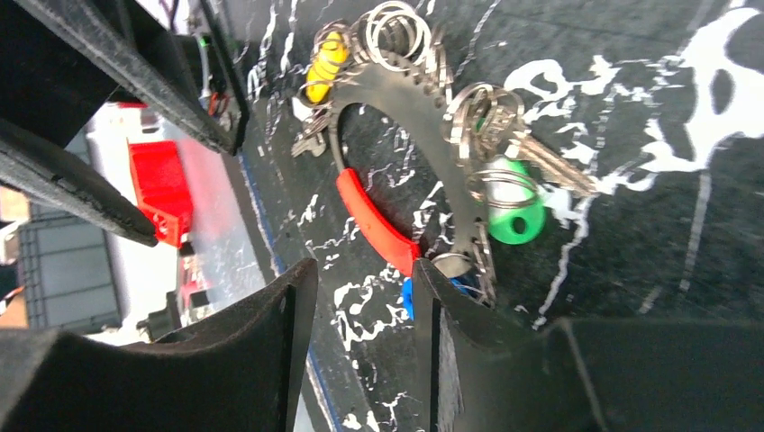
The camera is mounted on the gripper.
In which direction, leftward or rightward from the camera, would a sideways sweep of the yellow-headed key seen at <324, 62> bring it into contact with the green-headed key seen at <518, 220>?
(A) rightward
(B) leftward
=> (A) rightward
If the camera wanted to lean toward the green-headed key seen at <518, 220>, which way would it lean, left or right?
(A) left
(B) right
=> (B) right
